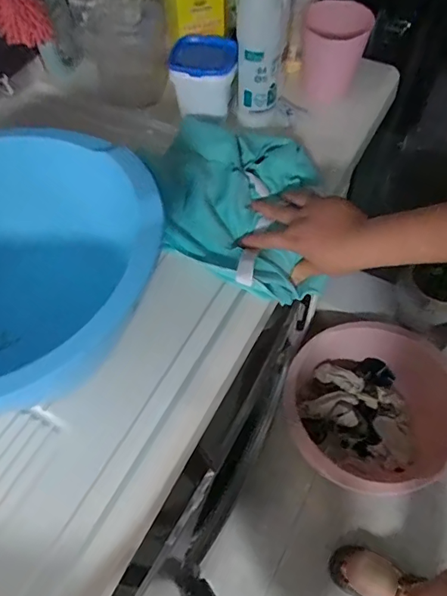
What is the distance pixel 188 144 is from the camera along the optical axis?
0.637 m

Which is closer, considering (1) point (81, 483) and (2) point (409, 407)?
(1) point (81, 483)

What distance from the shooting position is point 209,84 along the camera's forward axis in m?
0.653

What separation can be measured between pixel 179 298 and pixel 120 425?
17.3 cm

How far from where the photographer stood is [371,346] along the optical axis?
4.529 feet

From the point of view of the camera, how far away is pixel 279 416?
3.790 feet

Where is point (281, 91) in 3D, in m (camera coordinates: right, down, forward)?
(0.100, -0.358, 0.800)

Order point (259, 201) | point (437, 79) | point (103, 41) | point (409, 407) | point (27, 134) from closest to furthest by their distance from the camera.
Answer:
point (27, 134)
point (259, 201)
point (103, 41)
point (437, 79)
point (409, 407)

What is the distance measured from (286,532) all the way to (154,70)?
113.3cm

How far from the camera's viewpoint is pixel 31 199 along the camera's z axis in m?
0.559

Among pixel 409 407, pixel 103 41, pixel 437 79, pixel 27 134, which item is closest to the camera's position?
pixel 27 134

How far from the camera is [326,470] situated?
44.18 inches

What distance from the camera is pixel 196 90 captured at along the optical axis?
658 mm

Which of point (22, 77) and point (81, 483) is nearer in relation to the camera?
point (81, 483)

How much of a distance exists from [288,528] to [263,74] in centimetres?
110.1

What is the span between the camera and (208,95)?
0.666m

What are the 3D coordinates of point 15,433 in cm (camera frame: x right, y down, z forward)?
(-22.5, 14.6, 49.7)

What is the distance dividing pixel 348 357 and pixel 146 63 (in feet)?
3.242

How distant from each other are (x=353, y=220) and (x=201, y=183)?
8.58 inches

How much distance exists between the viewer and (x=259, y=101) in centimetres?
67.5

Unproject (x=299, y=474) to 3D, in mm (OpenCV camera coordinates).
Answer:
(203, 471, 1233)

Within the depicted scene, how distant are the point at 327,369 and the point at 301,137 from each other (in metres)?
0.813

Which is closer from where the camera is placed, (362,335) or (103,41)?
(103,41)
